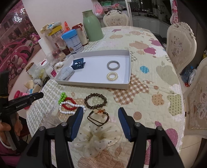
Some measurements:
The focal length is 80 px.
Give me the direct distance from the white tray at (127,85) to the green flask at (92,26). A rough figure will do.

0.53 meters

What is the depth value of point (104,99)? A rough figure will do.

0.25 meters

Camera-wise, the white tray at (127,85) or the cream scrunchie at (102,135), which is closer?

The cream scrunchie

Tell me the distance from the camera to point (82,148). A rough figure will do.

0.16 meters

How much more distant from the viewpoint is the green flask at (92,26) than point (43,65)? A rough figure will do.

0.13 meters

Please compute the straight-line distance between the cream scrunchie at (102,135) and point (158,38). A rough figure will do.

3.32 meters

From this vantage point, how far off is point (158,38)? A rough figure will do.

1.85 meters

Is point (51,74) less than 0.16 meters from the camera? Answer yes or no.

No

